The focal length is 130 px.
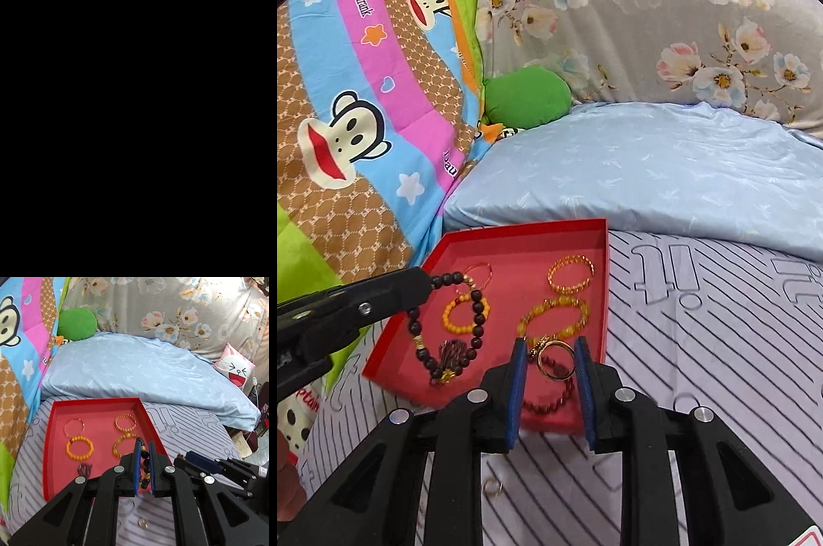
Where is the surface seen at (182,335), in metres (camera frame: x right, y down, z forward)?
(0.427, -0.699, 0.963)

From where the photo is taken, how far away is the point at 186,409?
0.447 m

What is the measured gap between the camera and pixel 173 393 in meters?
0.454

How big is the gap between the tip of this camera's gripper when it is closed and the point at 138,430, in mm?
207

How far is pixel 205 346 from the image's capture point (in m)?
1.004

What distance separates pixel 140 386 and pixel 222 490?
16.23 inches

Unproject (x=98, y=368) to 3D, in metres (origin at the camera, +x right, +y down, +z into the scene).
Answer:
(-0.142, -0.167, 0.465)

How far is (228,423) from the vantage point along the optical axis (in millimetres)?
537

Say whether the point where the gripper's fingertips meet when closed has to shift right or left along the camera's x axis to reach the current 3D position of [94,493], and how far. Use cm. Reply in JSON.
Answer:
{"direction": "left", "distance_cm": 3.4}

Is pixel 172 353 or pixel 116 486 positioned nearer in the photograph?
pixel 116 486

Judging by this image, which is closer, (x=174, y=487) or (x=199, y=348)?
(x=174, y=487)

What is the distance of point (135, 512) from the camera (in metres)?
0.185

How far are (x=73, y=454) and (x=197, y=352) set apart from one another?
1.301m

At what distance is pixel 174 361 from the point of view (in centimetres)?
75.7

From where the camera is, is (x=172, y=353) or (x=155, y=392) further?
(x=172, y=353)

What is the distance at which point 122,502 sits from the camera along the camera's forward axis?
0.645ft

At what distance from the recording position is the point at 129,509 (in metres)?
0.187

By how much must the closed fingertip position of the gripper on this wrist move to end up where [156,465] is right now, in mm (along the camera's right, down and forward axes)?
(5, 2, -49)

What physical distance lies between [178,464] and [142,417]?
202 millimetres

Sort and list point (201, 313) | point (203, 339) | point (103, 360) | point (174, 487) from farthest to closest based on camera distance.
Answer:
point (203, 339), point (201, 313), point (103, 360), point (174, 487)

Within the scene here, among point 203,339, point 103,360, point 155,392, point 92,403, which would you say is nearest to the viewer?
point 92,403

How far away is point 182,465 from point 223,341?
134.9 centimetres

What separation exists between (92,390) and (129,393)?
0.119 m

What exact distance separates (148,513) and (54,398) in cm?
40.8

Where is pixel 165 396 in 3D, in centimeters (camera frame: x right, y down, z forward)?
(10.7, -5.2, 43.3)

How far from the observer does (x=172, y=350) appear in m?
0.939

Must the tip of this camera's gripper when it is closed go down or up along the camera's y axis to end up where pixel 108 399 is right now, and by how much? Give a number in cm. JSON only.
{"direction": "up", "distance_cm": 6.7}
